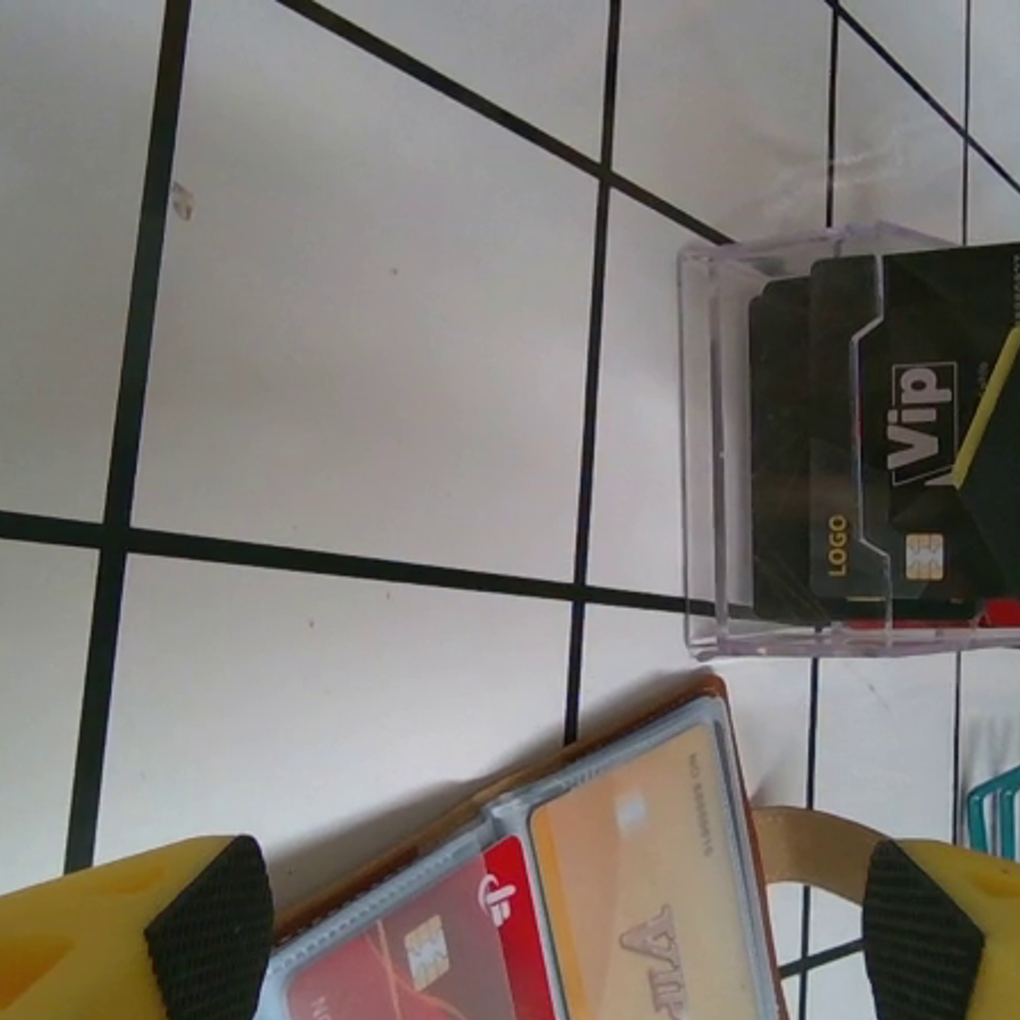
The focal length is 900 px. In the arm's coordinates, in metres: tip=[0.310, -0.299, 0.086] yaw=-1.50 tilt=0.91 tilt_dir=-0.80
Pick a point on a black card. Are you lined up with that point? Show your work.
Black card: at (900, 413)
Where the gripper would land if lowered vertically: (236, 780)
Gap right in the image ≈ 0.143 m
Gap up in the image ≈ 0.077 m
Image right, in the arm's axes = (cos(yaw), sin(yaw)) = (cos(-1.50), sin(-1.50)) = (0.071, -0.997)
Image up, in the arm's axes = (-sin(yaw), cos(yaw)) = (0.997, 0.071)
Move = gap right × image right + gap up × image up = 0.143 × (0.071, -0.997) + 0.077 × (0.997, 0.071) = (0.087, -0.137) m
Target = tip + move = (0.310, -0.299) + (0.087, -0.137) = (0.397, -0.436) m
Distance to move = √(0.087² + (-0.137)²) = 0.162 m
Lined up (within 0.02 m)? 0.162 ≥ 0.02, so no
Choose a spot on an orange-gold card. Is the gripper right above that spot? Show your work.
Orange-gold card: at (652, 923)
Where the gripper would land if lowered vertically: (236, 780)
Gap right in the image ≈ 0.090 m
Gap up in the image ≈ -0.040 m
Image right, in the arm's axes = (cos(yaw), sin(yaw)) = (cos(-1.50), sin(-1.50)) = (0.071, -0.997)
Image up, in the arm's axes = (-sin(yaw), cos(yaw)) = (0.997, 0.071)
Move = gap right × image right + gap up × image up = 0.090 × (0.071, -0.997) + (-0.040) × (0.997, 0.071) = (-0.033, -0.093) m
Target = tip + move = (0.310, -0.299) + (-0.033, -0.093) = (0.277, -0.392) m
Distance to move = √((-0.033)² + (-0.093)²) = 0.099 m
Lined up (within 0.02 m)? 0.099 ≥ 0.02, so no
